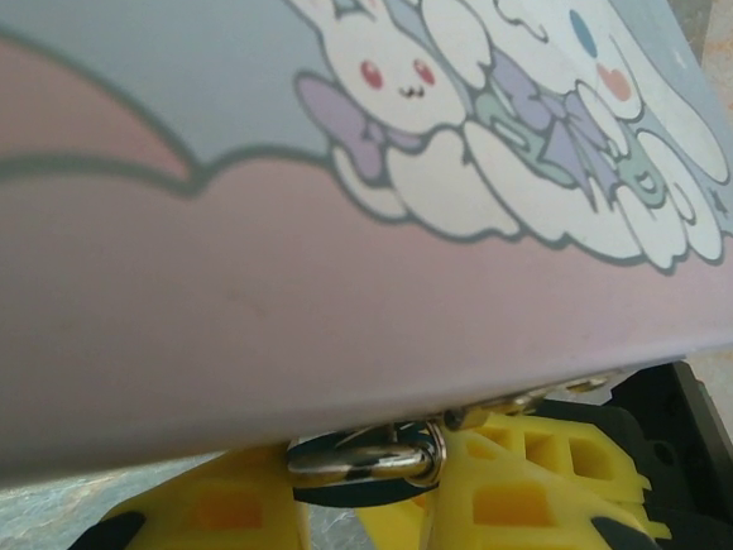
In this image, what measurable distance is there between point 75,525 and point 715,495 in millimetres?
182

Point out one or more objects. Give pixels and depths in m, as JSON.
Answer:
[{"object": "padlock", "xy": [364, 457], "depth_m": 0.072}]

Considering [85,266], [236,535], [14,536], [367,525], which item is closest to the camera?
[85,266]

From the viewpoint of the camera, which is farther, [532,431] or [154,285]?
[532,431]

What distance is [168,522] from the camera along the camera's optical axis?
6.1 cm

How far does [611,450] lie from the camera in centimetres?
12.4

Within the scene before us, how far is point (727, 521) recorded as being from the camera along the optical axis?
0.118 metres

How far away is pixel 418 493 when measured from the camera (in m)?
0.077

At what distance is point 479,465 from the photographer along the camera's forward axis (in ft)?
0.252

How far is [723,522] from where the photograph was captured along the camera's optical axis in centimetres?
11.7

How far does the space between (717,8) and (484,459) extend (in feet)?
2.366

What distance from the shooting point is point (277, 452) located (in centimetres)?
8.0

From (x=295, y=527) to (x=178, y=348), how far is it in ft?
0.108

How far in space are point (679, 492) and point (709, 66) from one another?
0.641 meters

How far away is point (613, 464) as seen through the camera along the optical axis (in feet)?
0.398

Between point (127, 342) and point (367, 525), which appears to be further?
point (367, 525)

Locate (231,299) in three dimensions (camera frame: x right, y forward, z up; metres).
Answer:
(-0.012, 0.044, -0.002)

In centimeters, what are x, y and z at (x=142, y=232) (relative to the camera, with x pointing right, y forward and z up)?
(-1.9, 4.1, 0.4)
